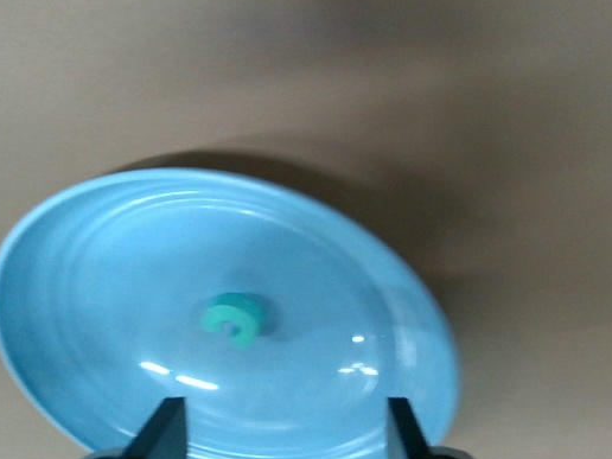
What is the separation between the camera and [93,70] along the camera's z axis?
159 millimetres

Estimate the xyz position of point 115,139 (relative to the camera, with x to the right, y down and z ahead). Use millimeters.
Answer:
(-70, -33, 171)

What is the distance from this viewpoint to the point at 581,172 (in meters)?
0.15

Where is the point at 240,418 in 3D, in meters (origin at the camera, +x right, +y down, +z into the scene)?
(-0.034, 0.097, 0.233)

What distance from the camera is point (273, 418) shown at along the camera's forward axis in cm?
22.9

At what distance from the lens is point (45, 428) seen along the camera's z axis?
274 millimetres

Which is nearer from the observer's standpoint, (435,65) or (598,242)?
(435,65)

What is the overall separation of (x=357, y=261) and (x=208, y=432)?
0.14 metres

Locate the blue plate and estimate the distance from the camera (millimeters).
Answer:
[75, 297], 206 millimeters

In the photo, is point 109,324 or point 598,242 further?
point 109,324

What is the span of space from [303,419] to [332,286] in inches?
3.32

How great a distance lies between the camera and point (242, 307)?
0.638 feet

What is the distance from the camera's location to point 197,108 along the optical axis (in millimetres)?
161

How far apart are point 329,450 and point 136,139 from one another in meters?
0.17

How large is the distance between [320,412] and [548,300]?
116mm

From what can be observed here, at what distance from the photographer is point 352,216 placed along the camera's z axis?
6.83 inches

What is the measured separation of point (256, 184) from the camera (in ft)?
0.47

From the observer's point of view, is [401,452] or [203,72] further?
[203,72]
